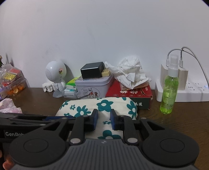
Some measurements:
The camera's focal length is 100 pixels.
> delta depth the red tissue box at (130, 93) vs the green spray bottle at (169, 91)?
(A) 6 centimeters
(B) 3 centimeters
A
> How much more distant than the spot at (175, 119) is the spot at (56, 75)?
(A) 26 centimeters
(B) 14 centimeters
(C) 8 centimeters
B
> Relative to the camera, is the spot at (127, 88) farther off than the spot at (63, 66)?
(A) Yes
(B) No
B
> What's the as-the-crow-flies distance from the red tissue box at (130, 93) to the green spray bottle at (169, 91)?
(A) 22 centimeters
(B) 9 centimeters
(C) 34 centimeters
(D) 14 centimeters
B
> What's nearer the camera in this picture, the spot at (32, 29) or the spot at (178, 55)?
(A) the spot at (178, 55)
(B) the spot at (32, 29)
A
